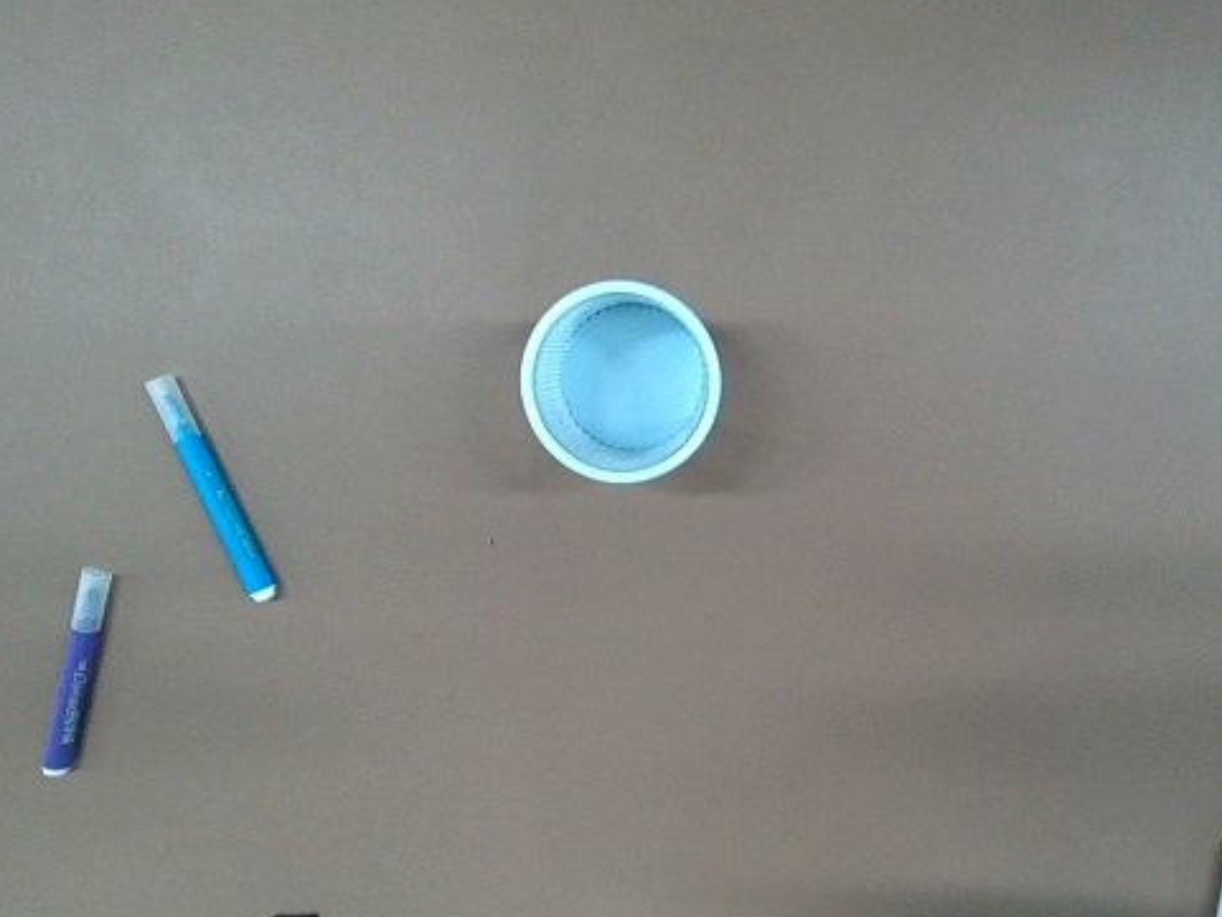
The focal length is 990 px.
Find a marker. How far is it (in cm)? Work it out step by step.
Pixel: (189, 443)
Edge pixels: (157, 377), (267, 598)
Span in pixels = √((267 - 157)² + (598 - 377)²) = 247 px
Physical span ≈ 13.4 cm
Depth = focal length · physical span / span in pixels = 990 · 13.4 / 247 = 53.7 cm
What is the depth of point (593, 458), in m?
0.47
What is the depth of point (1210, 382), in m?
0.53
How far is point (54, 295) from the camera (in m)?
0.53
